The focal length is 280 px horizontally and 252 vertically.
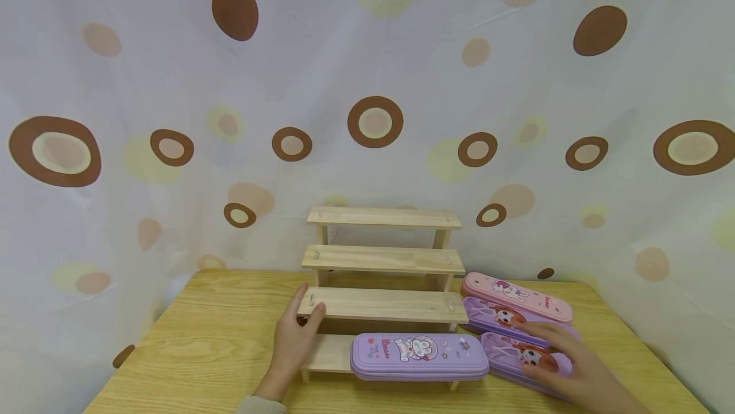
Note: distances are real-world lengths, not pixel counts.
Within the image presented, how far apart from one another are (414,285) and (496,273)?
0.801 feet

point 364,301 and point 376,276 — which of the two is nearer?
point 364,301

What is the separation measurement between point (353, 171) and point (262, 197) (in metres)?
0.206

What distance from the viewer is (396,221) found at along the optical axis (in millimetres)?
558

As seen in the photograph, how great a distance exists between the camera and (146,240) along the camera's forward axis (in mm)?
555

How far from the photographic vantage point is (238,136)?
1.706ft

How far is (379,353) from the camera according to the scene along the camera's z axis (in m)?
0.447

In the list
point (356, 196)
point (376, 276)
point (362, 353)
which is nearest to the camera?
point (362, 353)

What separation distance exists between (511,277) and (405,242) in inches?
13.26

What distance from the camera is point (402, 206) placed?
627mm

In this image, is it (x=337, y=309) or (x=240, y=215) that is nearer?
(x=337, y=309)

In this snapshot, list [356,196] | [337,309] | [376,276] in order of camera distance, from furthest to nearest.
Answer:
[376,276] > [356,196] > [337,309]

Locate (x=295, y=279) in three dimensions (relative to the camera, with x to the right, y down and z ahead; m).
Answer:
(-0.165, 0.201, 0.722)

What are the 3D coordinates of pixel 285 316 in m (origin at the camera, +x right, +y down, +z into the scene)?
(-0.127, 0.202, 0.479)

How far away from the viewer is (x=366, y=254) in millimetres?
543

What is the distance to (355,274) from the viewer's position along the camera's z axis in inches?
29.41

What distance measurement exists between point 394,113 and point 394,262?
11.69 inches

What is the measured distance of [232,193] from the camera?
1.964 feet

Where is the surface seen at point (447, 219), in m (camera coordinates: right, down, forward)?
(0.169, 0.025, 0.556)

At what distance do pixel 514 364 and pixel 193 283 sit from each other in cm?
70.3

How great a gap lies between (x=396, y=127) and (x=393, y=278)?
41.9 cm

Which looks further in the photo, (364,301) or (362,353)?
(364,301)

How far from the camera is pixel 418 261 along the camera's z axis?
52.6 centimetres
